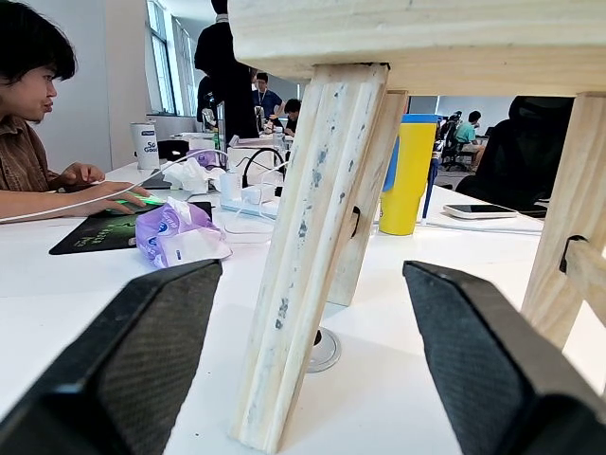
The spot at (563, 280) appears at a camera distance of 0.152 metres.
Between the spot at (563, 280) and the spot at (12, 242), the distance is 0.704 metres.
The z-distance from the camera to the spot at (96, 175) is 0.788 metres.
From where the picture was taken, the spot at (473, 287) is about 0.068 metres away.
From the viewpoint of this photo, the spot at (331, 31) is 0.098 metres away.
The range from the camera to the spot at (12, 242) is 0.471 metres.
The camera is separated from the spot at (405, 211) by 0.529 metres.
